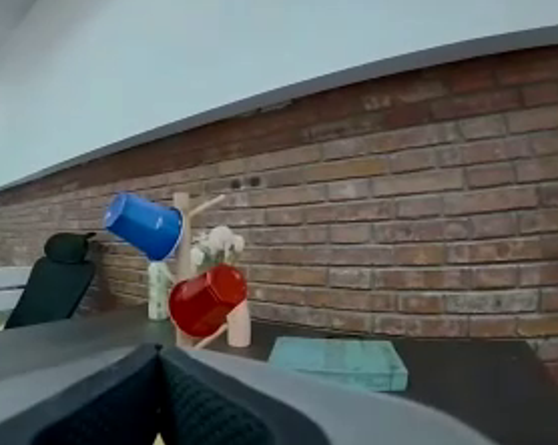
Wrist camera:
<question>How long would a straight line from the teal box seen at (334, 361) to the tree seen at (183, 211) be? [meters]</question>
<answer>Straight line: 0.427 metres.</answer>
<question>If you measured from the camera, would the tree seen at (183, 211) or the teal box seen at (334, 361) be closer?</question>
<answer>The tree, I think.</answer>
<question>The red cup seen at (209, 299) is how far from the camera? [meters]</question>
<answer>The camera is 0.313 metres from the red cup seen at (209, 299).</answer>
